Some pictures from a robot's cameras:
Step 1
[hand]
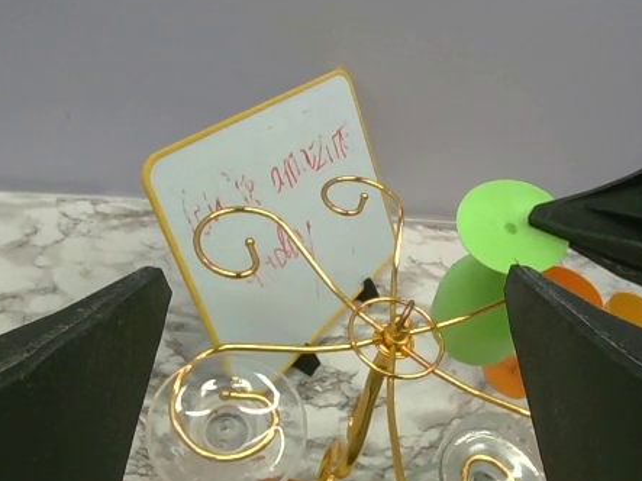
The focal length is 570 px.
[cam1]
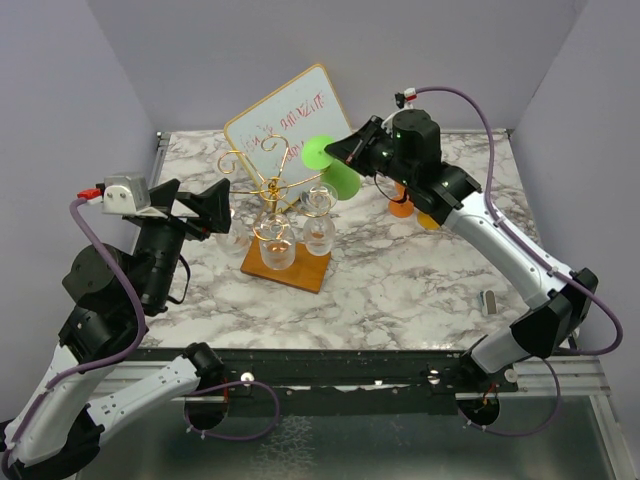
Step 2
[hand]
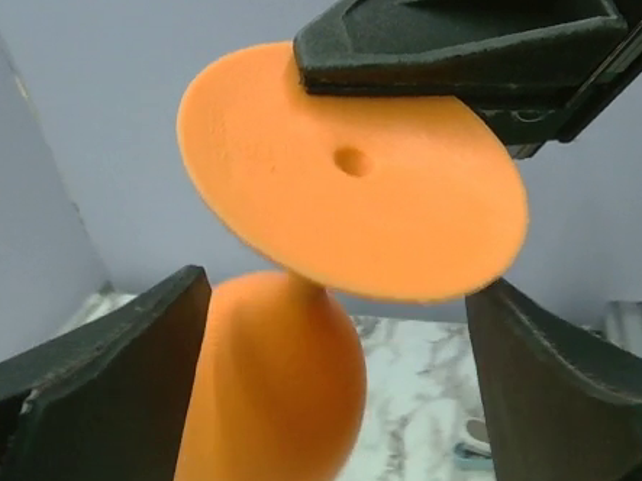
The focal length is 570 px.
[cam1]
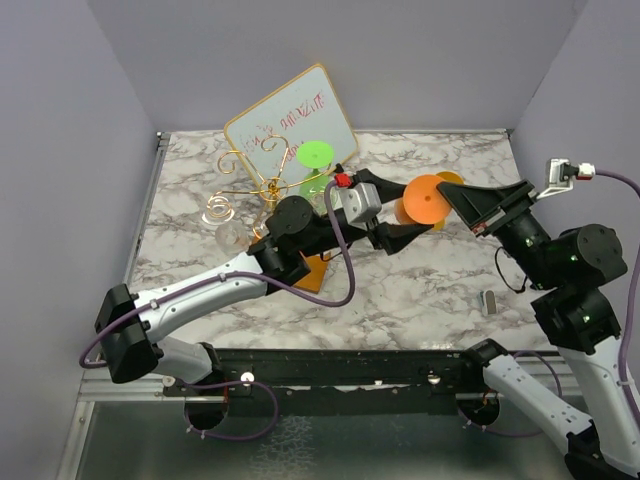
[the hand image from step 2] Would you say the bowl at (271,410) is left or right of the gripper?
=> left
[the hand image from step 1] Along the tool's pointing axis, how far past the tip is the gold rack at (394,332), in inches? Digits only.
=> 2.8
